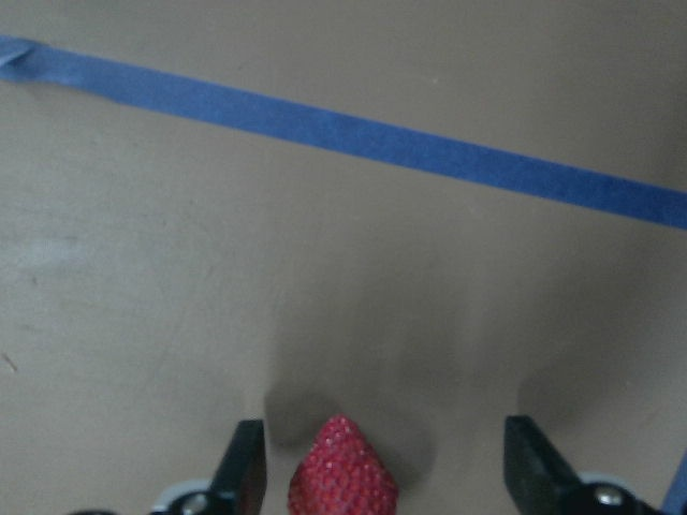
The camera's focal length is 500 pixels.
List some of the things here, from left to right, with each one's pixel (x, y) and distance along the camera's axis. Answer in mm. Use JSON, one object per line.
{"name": "blue tape strip", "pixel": [20, 60], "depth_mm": 126}
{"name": "red strawberry", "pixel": [341, 473], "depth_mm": 135}

